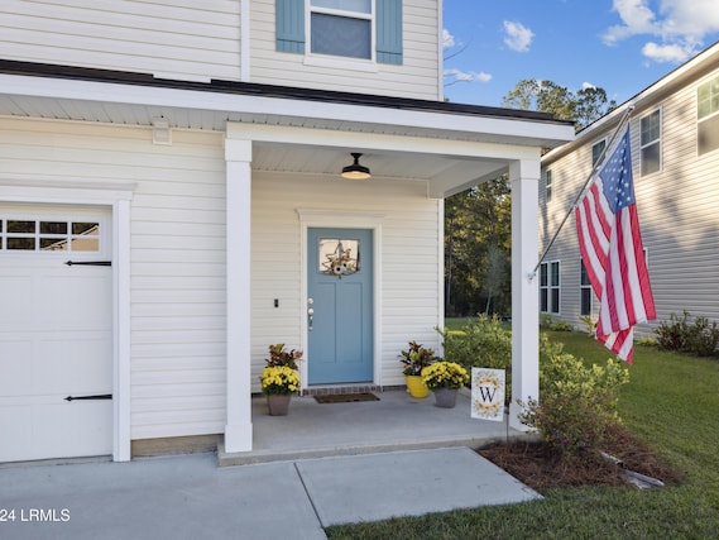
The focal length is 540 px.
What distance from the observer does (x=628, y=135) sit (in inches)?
164

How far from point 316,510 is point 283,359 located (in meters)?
2.58

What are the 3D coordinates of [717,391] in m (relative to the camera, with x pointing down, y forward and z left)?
(1.56, 6.78, -4.60)

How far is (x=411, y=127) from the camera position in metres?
4.46

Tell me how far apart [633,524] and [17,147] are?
511 centimetres

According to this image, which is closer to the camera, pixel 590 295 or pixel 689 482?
pixel 689 482

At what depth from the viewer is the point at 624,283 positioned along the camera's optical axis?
3959 millimetres

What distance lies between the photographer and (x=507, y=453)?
443cm

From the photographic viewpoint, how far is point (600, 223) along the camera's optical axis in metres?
4.19

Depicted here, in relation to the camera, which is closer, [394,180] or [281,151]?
[281,151]

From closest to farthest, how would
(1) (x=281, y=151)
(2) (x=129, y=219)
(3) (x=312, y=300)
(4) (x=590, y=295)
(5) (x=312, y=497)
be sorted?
(5) (x=312, y=497), (2) (x=129, y=219), (1) (x=281, y=151), (3) (x=312, y=300), (4) (x=590, y=295)

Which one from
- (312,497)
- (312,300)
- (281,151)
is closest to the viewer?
(312,497)

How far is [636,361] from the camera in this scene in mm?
9347

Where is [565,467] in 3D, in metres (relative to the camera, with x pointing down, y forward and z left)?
(1.50, 4.06, -1.57)

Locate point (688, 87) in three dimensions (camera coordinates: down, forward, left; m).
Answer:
(-3.62, 10.50, -6.53)

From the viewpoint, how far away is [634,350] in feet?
34.6

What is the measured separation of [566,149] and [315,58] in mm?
11670

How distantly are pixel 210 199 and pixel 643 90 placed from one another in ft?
34.7

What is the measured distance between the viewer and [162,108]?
4.07 metres

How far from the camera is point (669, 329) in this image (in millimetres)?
10638

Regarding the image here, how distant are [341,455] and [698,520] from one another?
251 cm

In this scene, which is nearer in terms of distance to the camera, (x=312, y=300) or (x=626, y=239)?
(x=626, y=239)

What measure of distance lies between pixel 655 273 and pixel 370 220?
328 inches
